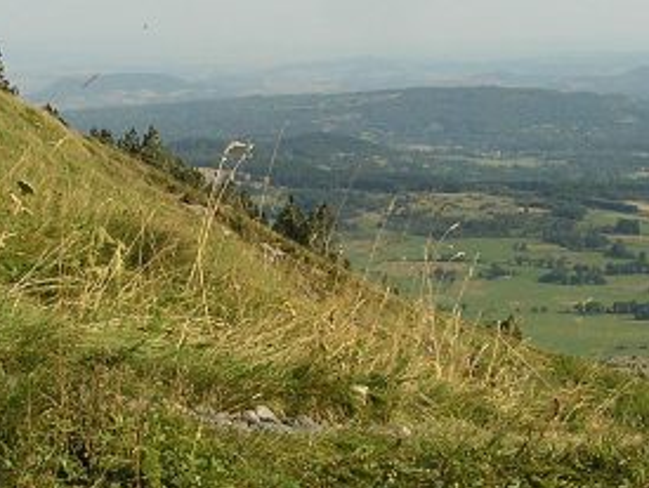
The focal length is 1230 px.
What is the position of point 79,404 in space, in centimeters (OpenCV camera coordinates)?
(-99, 65, 487)

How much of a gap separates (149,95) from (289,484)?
1878 inches

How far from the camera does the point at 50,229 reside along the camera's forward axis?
29.4 feet

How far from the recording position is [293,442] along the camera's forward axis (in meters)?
5.81

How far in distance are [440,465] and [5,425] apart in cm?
212

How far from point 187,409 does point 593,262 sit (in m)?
73.4

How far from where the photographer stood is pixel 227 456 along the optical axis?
5.26m

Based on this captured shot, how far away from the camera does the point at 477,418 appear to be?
24.7 ft

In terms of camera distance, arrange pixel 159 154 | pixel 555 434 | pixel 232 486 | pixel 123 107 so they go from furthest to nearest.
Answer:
pixel 123 107, pixel 159 154, pixel 555 434, pixel 232 486

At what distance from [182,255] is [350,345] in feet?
13.0

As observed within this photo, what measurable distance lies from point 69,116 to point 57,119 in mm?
12199

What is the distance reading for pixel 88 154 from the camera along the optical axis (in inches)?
1374

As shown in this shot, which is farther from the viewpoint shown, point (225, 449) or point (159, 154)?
point (159, 154)

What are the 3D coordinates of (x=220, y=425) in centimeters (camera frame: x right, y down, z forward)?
(-50, 88, 583)

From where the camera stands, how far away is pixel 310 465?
18.3 feet

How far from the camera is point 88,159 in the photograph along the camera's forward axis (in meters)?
32.2

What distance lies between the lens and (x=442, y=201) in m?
9.43

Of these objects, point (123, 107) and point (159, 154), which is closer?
point (159, 154)

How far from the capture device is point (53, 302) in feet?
23.4

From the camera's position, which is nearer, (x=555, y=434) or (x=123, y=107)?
(x=555, y=434)

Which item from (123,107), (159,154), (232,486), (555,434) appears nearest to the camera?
(232,486)

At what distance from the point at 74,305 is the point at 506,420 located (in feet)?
8.67

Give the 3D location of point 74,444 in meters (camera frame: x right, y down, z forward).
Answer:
(-1.00, 0.80, 4.78)
